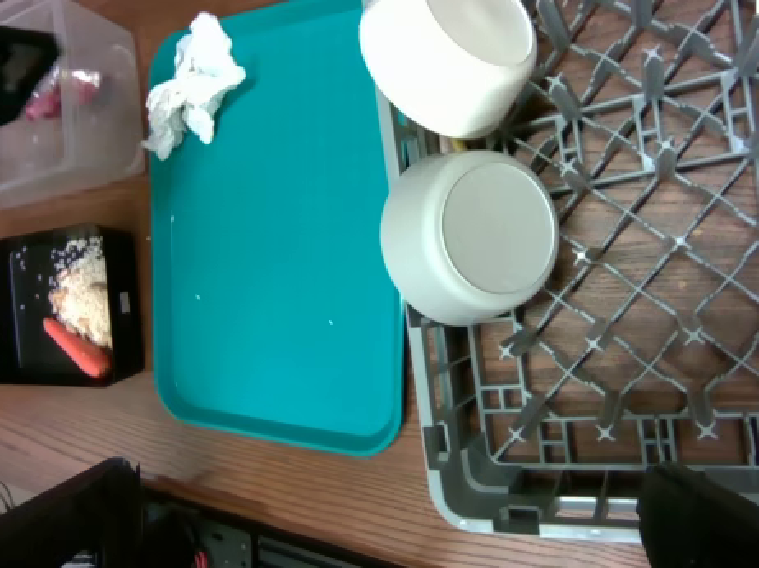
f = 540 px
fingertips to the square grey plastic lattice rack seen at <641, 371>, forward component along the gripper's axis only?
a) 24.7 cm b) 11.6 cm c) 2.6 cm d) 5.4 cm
a
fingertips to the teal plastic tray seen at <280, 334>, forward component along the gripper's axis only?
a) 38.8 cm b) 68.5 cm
a
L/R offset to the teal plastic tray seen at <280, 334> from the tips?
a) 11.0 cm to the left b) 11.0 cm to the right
a
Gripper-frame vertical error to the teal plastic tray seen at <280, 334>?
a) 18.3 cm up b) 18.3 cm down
b
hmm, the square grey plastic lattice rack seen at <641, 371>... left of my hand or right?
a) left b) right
b
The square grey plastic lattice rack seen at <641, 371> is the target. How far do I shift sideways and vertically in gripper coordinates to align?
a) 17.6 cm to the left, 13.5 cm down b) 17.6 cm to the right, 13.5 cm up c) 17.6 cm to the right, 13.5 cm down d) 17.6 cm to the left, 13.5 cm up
c
